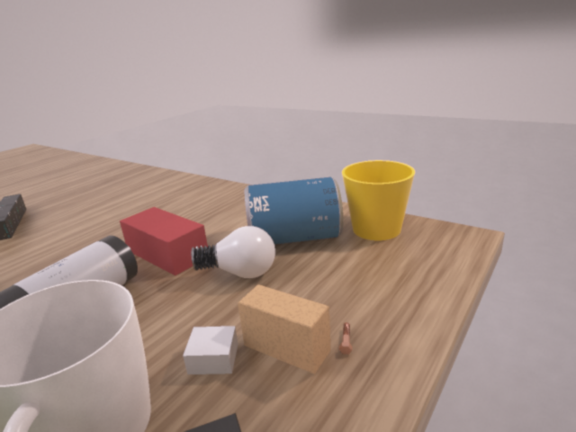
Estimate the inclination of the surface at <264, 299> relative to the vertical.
roughly 90°

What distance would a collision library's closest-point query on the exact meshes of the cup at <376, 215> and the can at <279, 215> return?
roughly 0.8 cm

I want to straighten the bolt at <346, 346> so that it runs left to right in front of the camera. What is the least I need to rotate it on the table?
roughly 81°

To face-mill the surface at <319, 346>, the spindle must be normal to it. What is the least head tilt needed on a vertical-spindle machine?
roughly 90°

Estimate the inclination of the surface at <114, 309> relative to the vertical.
roughly 2°

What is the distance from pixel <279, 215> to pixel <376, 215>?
roughly 11.3 cm

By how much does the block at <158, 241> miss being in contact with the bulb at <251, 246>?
roughly 2.0 cm

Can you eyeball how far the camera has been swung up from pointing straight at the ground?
roughly 65°

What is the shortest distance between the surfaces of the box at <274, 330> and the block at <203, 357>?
roughly 0.6 cm

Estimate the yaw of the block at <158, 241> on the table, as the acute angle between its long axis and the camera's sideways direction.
roughly 40°

